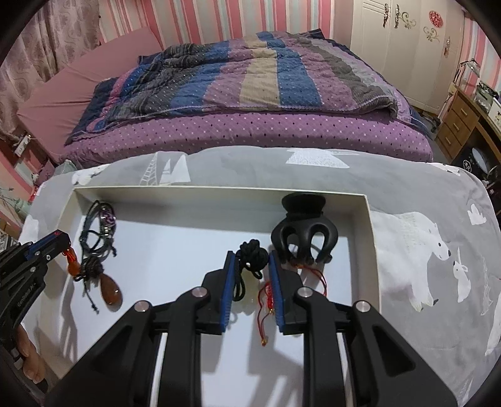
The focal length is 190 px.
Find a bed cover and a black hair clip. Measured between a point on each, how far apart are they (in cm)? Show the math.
Bed cover: at (411, 225), depth ~ 15.0 cm
Black hair clip: at (305, 219), depth ~ 13.1 cm
Gap in the image plane ~ 13.0 cm
Depth gap = 15.0 - 13.1 = 1.9 cm
Straight-line distance = sqrt(gap in the image plane**2 + depth gap**2) = sqrt(13.0**2 + 1.9**2) = 13.1 cm
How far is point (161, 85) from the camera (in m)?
0.91
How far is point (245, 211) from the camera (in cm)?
16.3
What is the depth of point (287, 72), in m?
0.80
